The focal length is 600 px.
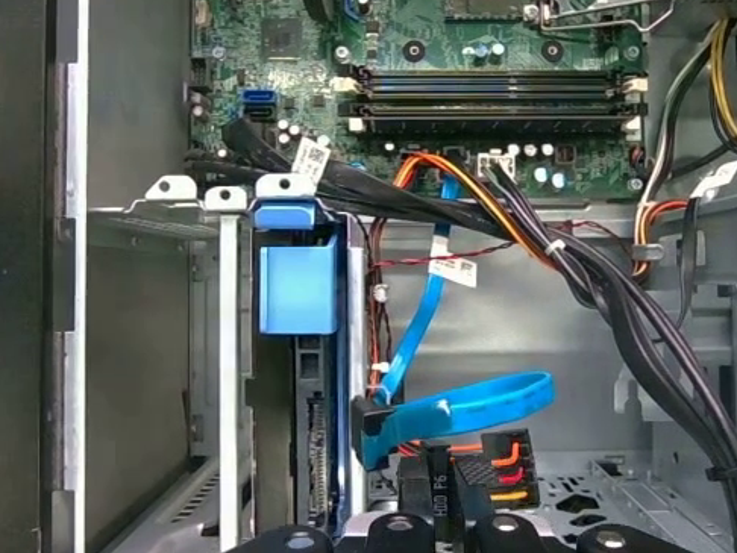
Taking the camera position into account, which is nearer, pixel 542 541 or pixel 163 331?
pixel 542 541

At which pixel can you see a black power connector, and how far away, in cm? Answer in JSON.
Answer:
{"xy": [460, 473], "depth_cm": 15.2}

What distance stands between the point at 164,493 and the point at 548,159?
0.815 feet

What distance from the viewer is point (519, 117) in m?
0.287

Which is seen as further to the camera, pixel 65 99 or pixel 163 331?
pixel 163 331

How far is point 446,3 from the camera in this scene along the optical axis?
1.038 feet

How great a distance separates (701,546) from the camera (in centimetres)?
23.1

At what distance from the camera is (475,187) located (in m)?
0.267

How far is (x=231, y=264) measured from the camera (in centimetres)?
18.5

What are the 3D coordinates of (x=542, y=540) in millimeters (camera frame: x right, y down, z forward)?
(33, 51, 115)

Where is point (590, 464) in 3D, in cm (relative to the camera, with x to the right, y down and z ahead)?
(12.3, 10.4, 32.8)

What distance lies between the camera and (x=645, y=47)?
0.320 meters

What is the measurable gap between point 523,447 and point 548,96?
0.196m

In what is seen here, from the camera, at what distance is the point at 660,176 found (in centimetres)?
30.4

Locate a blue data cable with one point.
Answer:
(454,406)

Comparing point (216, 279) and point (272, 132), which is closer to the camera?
point (272, 132)

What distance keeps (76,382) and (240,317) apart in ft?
0.157

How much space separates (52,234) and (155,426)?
0.441 feet

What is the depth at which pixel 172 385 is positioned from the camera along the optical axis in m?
0.305
